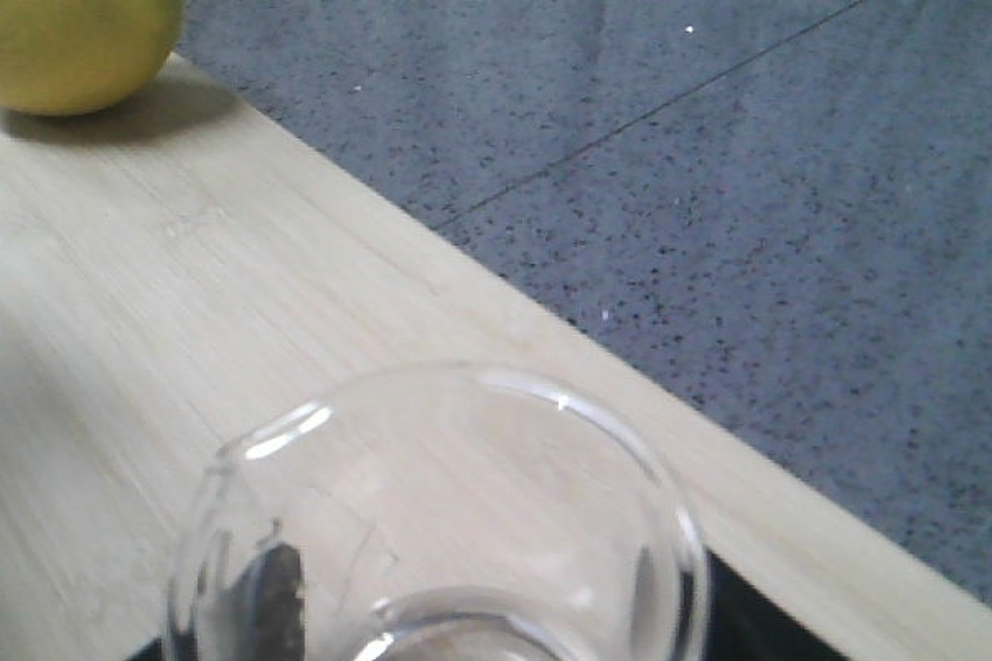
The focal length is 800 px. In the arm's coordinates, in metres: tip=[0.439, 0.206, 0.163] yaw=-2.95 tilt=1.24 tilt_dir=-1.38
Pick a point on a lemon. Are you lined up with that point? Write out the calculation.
Lemon: at (35, 56)
Going straight down, the gripper lands at: (492, 650)
Error right in the image ≈ -0.120 m
Error up in the image ≈ 0.165 m
Image right, in the arm's axes = (cos(yaw), sin(yaw)) = (cos(-2.95), sin(-2.95)) = (-0.982, -0.190)
Image up, in the arm's axes = (-sin(yaw), cos(yaw)) = (0.190, -0.982)
Move = error right × image right + error up × image up = -0.120 × (-0.982, -0.190) + 0.165 × (0.190, -0.982) = (0.149, -0.139) m
Goal = tip + move = (0.439, 0.206) + (0.149, -0.139) = (0.588, 0.067) m
Distance to move = √(0.149² + (-0.139)²) = 0.204 m
Lined up (within 0.02 m)? 0.204 ≥ 0.02, so no
